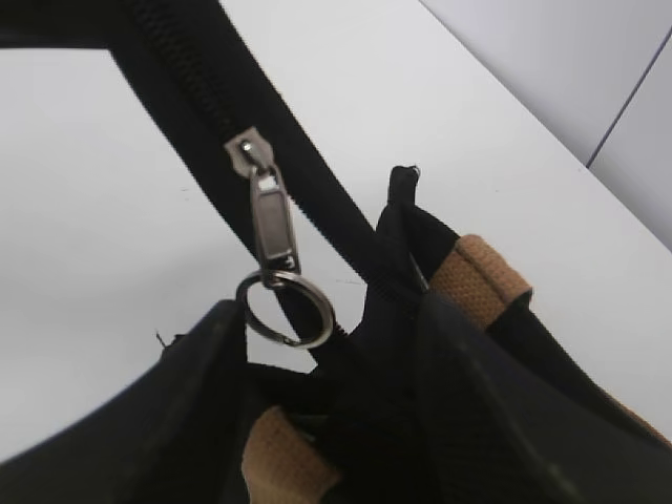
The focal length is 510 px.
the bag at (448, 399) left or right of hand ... right
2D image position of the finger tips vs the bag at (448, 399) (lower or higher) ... higher
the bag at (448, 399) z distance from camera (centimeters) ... 9.8
